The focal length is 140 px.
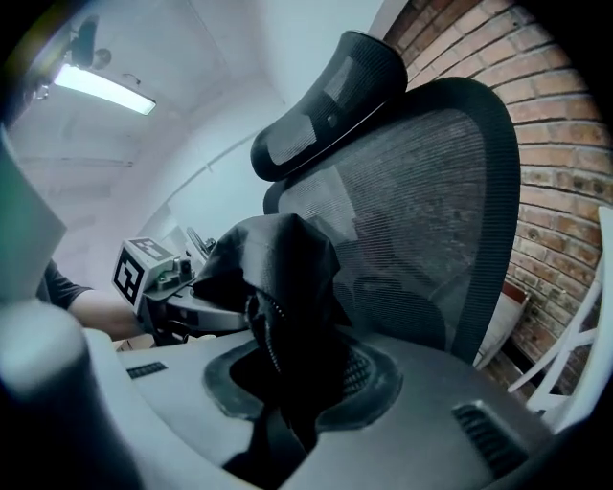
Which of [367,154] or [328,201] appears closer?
[367,154]

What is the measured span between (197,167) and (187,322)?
2467mm

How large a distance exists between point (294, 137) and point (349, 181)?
0.494ft

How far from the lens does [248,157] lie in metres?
1.71

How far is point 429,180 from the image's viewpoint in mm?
132

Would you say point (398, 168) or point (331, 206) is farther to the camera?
point (331, 206)

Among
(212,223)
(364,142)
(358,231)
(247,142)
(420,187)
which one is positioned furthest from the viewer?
(212,223)

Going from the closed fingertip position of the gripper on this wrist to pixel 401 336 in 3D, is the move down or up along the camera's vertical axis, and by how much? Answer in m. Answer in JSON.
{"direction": "down", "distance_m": 0.120}

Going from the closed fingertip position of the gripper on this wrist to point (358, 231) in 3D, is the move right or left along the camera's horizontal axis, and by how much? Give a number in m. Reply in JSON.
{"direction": "right", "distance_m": 0.094}

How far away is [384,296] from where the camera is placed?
0.762 ft

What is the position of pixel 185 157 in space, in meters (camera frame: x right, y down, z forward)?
(-1.837, -1.348, 1.584)

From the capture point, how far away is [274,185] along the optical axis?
378 mm

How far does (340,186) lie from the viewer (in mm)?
235

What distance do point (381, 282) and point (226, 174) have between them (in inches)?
88.96

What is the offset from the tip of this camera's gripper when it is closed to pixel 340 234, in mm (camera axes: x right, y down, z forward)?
(70, -75, 163)

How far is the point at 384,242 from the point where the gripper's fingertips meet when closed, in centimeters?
17.2

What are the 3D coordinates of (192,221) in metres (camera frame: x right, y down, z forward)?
(-1.811, -0.396, 1.906)

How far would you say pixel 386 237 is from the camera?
0.20m

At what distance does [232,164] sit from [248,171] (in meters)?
0.27

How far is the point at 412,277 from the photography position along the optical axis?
0.18 m

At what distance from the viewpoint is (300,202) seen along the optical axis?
1.075ft

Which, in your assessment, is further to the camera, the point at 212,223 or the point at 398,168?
the point at 212,223

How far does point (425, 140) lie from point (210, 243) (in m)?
2.26

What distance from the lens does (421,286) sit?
0.18 m

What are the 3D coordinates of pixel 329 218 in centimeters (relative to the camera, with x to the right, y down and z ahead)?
(4.4, -5.5, 27.7)

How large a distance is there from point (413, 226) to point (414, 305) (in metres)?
0.13

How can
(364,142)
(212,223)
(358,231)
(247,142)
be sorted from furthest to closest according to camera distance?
1. (212,223)
2. (247,142)
3. (358,231)
4. (364,142)
